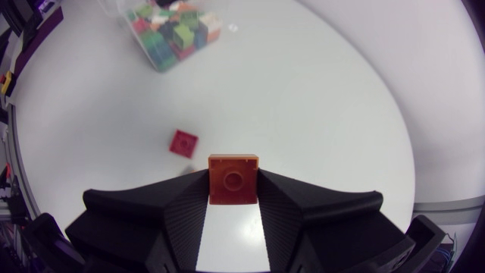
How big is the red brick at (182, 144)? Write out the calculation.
True size ≈ 3.0 cm
Opposite edges: (179, 154), (187, 133)
Size in pixels = √((187 - 179)² + (154 - 133)²) = 22 px
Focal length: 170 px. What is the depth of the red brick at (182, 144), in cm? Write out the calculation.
Distance from the camera = focal length × true size / size in pixels = 170 × 3.0 / 22 = 23.2 cm
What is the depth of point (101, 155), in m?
0.214
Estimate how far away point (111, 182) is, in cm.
20.7
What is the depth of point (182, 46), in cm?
24.0
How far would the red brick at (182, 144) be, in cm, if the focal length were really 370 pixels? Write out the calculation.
Distance from the camera = focal length × true size / size in pixels = 370 × 3.0 / 22 = 50.5 cm
